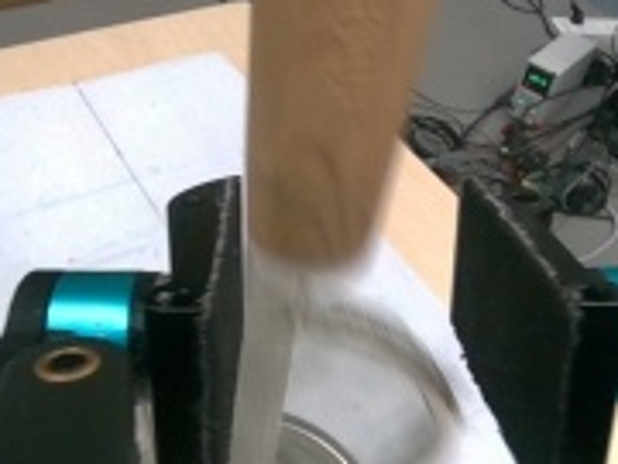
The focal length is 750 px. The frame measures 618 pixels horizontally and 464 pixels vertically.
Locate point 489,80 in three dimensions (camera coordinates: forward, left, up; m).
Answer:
(1.954, -0.466, 0.393)

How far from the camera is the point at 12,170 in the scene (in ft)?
1.710

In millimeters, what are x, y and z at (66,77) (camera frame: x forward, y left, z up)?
(634, 211, 134)

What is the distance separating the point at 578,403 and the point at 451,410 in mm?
354

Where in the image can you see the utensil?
(345, 22)

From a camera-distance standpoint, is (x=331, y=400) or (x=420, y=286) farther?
(x=420, y=286)

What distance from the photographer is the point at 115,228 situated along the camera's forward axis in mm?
493

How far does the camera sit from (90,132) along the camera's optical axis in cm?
56.0

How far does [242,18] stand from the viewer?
732 millimetres

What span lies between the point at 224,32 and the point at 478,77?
4.490ft

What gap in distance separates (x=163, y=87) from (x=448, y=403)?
1.137 feet

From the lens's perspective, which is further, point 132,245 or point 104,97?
point 104,97

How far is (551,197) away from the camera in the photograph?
5.239 feet

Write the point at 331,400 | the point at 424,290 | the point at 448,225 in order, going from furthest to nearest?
the point at 448,225, the point at 424,290, the point at 331,400

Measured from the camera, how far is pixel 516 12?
2226 millimetres

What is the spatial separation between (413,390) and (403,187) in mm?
187

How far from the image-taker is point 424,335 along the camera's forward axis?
1.500ft

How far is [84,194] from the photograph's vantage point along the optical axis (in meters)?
0.512
